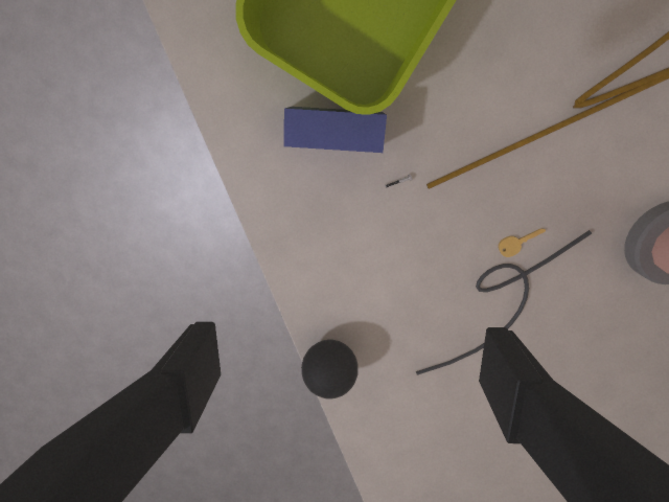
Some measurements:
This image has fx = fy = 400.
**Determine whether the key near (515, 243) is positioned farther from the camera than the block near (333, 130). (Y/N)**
Y.

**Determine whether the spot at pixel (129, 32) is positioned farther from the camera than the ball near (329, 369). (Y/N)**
Y.

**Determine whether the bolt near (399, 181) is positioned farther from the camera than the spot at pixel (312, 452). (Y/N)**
N.

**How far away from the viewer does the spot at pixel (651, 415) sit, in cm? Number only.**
52.1

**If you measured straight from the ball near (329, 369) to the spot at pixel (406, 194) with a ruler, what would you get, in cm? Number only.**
20.7

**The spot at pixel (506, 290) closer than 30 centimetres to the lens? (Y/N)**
N.

